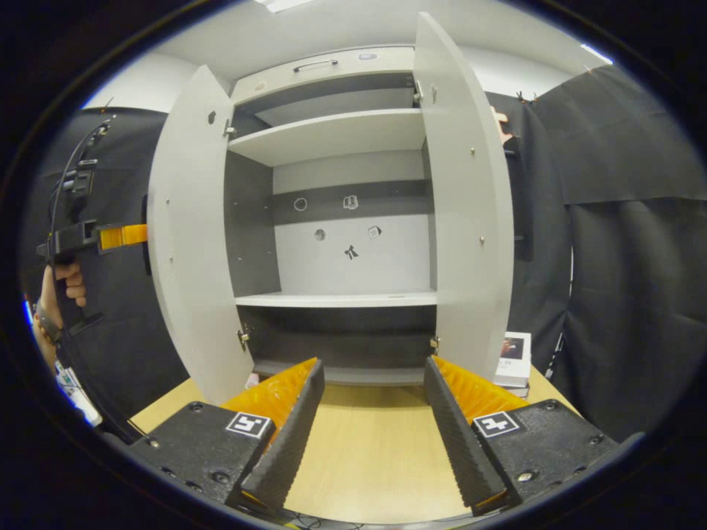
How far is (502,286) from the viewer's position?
162 millimetres

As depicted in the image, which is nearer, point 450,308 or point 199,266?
point 450,308

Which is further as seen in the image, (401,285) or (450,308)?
(401,285)

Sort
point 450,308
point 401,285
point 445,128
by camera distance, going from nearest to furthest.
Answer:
point 445,128 < point 450,308 < point 401,285

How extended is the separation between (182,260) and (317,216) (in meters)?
0.433

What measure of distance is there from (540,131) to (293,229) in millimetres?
1232

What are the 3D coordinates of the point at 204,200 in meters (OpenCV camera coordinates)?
(-0.305, -0.149, 0.395)

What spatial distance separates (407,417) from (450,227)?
0.544 metres

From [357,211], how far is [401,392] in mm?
627

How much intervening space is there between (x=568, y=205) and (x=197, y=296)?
1.339m

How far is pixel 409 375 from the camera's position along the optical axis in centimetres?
53.8

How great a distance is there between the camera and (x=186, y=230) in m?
0.348

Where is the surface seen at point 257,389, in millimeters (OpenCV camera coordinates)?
(-52, 73, 101)

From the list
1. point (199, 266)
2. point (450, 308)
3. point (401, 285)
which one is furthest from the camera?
point (401, 285)

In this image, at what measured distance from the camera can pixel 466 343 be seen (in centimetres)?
24.5

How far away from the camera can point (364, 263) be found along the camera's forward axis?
0.690m

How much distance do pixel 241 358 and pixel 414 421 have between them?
467 mm

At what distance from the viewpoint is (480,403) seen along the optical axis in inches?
3.07

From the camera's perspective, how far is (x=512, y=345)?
54.7 cm

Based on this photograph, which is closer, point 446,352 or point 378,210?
point 446,352

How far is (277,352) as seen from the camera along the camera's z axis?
2.000 feet

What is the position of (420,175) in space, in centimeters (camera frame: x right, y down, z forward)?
(18.5, -29.0, 60.9)

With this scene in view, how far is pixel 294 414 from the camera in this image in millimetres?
81
